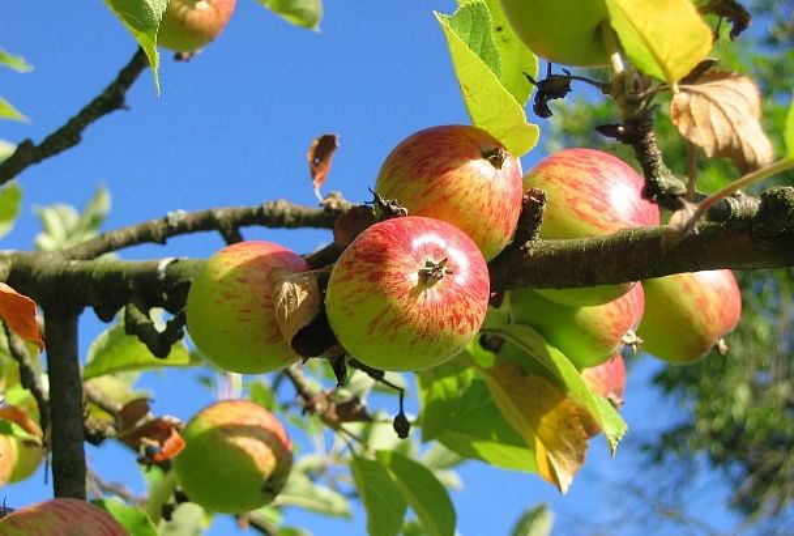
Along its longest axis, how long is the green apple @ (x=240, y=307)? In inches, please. Roughly 2.3 inches.
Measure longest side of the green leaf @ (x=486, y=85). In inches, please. Roughly 2.6 inches.
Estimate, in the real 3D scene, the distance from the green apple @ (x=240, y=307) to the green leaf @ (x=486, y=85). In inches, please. Roughly 5.8 inches.
